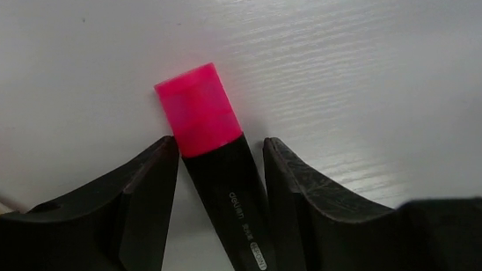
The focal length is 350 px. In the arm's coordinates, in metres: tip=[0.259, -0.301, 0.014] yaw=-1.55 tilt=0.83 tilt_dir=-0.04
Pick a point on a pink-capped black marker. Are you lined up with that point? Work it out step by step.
Pink-capped black marker: pixel (200, 116)
Spot straight below the gripper: (218, 143)
Gap right in the image: about -0.007 m
Gap up in the image: about 0.012 m
Image right, in the arm's axes = (cos(yaw), sin(yaw)) = (cos(-1.55), sin(-1.55)) = (0.021, -1.000)
Image up, in the arm's axes = (-sin(yaw), cos(yaw)) = (1.000, 0.021)
Move = gap right * image right + gap up * image up = -0.007 * (0.021, -1.000) + 0.012 * (1.000, 0.021) = (0.012, 0.007) m
New position = tip + move = (0.259, -0.301) + (0.012, 0.007) = (0.271, -0.294) m
Length of the move = sqrt(0.012^2 + 0.007^2) = 0.014 m
Lined up (within 0.02 m)? 0.014 < 0.02, so yes
